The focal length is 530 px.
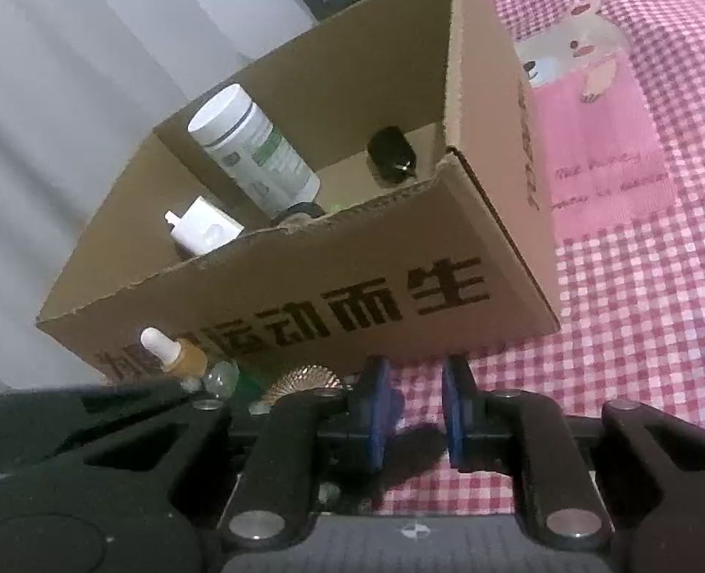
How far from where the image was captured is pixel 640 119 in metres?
0.262

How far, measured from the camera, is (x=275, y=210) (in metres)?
0.402

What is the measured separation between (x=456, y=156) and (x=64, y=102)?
1.323 m

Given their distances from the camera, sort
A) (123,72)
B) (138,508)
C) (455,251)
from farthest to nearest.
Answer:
(123,72) > (455,251) > (138,508)

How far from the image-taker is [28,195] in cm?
109.9

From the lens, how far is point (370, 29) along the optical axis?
0.333 metres

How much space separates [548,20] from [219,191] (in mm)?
312

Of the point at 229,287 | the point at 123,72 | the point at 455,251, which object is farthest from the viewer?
the point at 123,72

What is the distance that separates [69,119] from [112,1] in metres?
0.378

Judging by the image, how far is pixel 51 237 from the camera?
1.144m

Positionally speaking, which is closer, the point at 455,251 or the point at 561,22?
the point at 455,251

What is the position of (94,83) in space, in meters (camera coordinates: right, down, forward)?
(-0.686, -0.505, 1.241)

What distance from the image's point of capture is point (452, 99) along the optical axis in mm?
180

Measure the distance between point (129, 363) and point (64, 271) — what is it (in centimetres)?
8.5

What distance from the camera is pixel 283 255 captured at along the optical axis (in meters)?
0.208

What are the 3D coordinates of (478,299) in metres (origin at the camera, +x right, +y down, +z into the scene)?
(0.050, 0.005, 0.213)

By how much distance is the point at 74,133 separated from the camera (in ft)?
3.930

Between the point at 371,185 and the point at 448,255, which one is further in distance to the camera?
the point at 371,185

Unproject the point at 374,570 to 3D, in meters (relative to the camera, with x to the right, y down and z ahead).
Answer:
(0.002, 0.031, 0.054)

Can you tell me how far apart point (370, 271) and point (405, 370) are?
0.074 m

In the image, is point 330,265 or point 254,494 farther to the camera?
point 330,265

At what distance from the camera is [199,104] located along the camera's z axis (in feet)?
1.326

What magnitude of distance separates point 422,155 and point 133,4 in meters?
1.303
